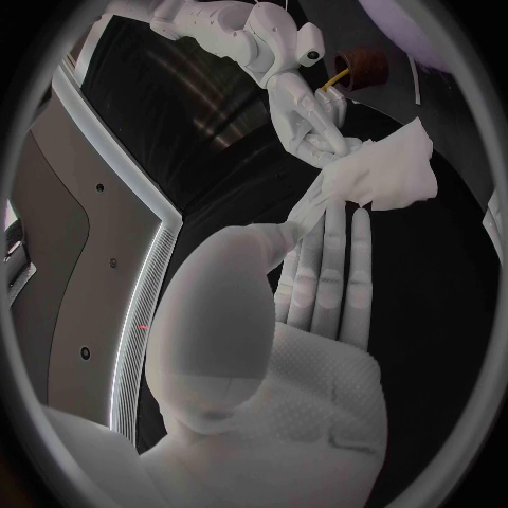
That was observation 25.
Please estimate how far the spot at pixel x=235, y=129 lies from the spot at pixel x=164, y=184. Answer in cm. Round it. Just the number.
89
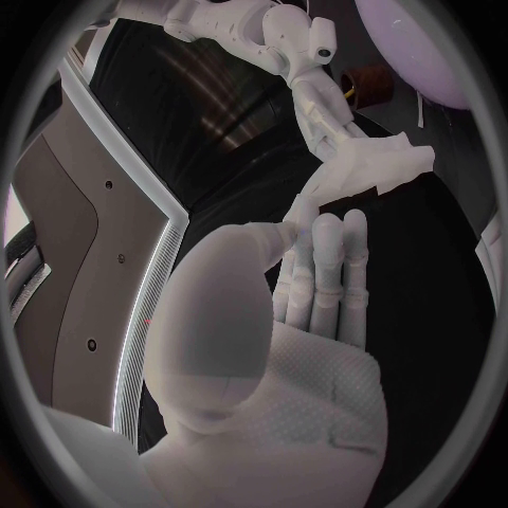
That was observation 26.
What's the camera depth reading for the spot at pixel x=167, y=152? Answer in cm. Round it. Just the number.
111
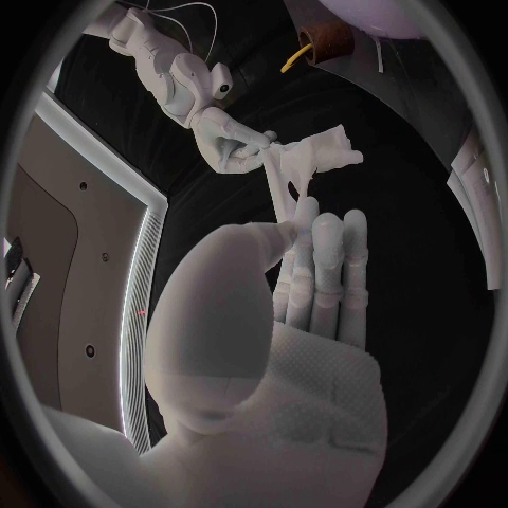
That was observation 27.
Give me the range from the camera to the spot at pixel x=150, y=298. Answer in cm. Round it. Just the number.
106
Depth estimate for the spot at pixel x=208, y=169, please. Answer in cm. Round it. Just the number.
116
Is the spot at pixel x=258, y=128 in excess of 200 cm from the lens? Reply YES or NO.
NO.
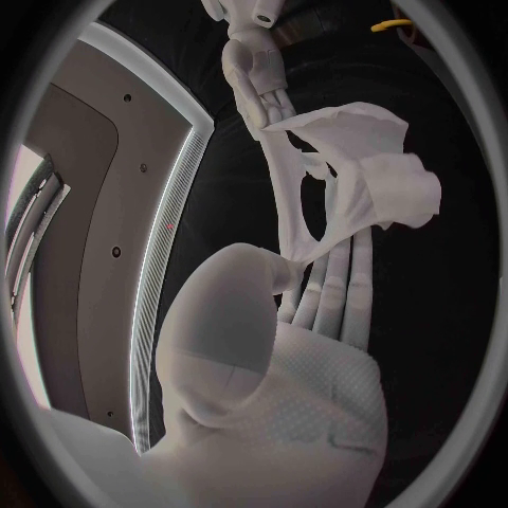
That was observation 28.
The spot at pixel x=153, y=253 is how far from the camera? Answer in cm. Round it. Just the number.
107
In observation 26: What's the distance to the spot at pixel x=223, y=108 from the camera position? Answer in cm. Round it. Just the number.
91
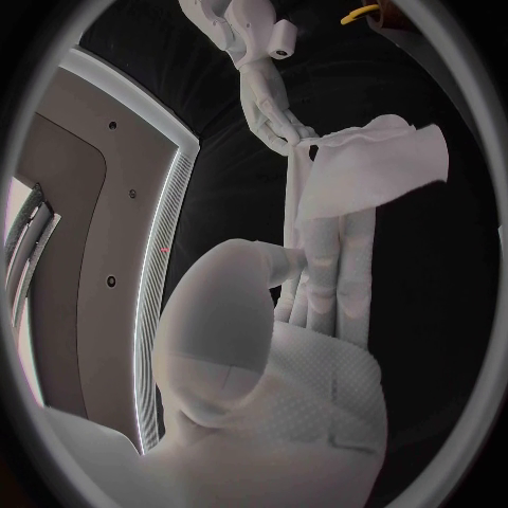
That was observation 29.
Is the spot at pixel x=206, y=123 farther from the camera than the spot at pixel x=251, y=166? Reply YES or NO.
YES.
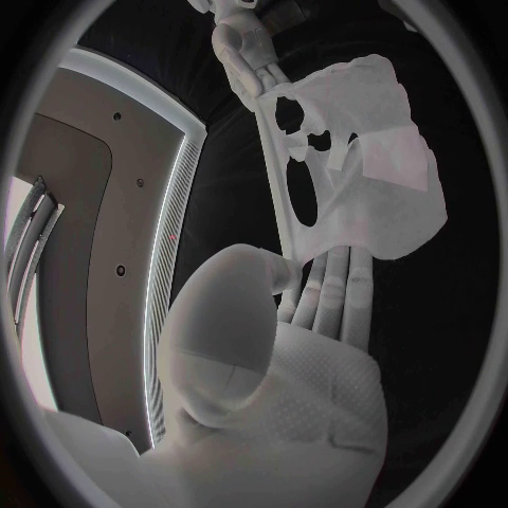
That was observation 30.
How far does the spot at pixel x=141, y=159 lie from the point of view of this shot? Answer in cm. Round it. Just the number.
89
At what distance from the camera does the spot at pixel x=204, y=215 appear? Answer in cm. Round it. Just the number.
99
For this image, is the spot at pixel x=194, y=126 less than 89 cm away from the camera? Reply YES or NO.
NO.
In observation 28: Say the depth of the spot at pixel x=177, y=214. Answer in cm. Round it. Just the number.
119
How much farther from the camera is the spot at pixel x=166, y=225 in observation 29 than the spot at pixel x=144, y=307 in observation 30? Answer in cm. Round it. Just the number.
18
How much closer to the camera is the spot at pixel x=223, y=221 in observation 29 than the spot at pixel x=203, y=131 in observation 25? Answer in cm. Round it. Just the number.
18
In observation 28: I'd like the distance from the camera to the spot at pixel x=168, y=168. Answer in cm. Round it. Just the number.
108
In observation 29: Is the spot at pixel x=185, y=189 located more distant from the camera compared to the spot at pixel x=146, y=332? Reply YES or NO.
YES.
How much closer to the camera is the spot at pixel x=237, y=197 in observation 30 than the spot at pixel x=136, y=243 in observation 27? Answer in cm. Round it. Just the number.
27
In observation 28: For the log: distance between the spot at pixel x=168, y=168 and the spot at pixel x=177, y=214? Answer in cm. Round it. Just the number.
35
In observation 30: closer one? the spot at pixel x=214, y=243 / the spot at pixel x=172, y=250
spot at pixel x=214, y=243
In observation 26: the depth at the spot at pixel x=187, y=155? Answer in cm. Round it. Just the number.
116
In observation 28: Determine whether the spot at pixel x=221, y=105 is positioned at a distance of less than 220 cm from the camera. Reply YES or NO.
YES.
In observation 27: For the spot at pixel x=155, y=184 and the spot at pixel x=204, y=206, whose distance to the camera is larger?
spot at pixel x=155, y=184
